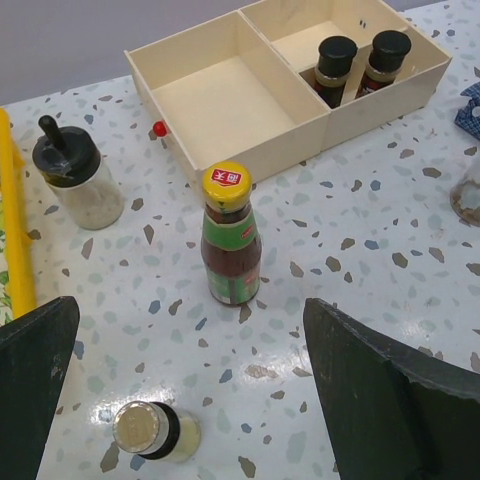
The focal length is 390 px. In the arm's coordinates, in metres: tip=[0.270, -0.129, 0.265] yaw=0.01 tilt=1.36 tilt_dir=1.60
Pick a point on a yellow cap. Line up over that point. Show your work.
Yellow cap: at (226, 179)
Where the gripper would land: (226, 401)
Offset right in the picture ≈ 0.013 m
Offset up in the picture ≈ 0.109 m
Picture right, in the arm's axes = (cos(yaw), sin(yaw)) = (cos(0.01), sin(0.01)) = (1.000, 0.010)
Picture up, in the arm's axes = (-sin(yaw), cos(yaw)) = (-0.010, 1.000)
Move = offset right * picture right + offset up * picture up = 0.013 * (1.000, 0.010) + 0.109 * (-0.010, 1.000) = (0.012, 0.109) m
New position = tip + move = (0.270, -0.129) + (0.012, 0.109) = (0.282, -0.020) m
Distance to move = sqrt(0.012^2 + 0.109^2) = 0.110 m
Lined up before the move (within 0.02 m)? 0.110 >= 0.02, so no
